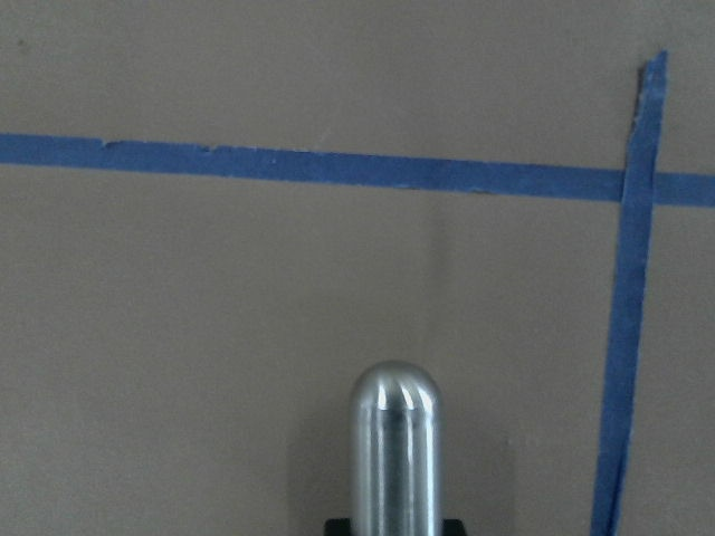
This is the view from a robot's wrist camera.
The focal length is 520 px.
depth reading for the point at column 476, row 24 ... 15.8 centimeters
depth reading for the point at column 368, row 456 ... 15.5 centimeters
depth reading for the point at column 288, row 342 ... 16.6 centimeters
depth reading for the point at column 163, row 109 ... 16.4 centimeters
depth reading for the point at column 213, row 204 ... 16.5 centimeters
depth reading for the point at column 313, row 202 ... 16.3 centimeters
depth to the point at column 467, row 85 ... 16.0 centimeters
